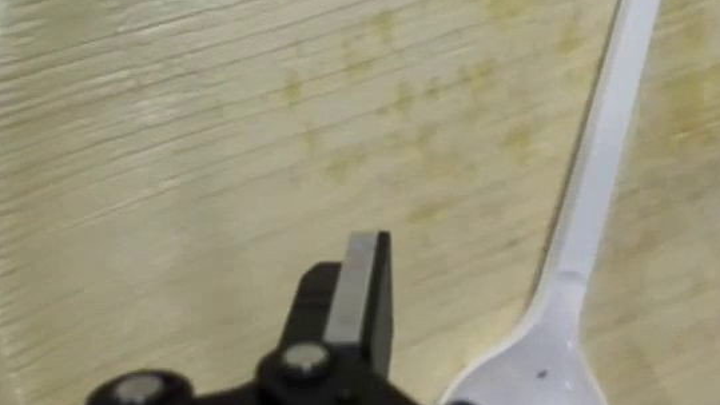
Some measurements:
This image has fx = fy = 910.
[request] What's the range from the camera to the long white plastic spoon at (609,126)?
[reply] 17.8cm
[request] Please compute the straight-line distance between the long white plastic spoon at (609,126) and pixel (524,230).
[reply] 2.8cm
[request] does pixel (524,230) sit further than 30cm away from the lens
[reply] no
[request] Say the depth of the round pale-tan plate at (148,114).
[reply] 18.3cm
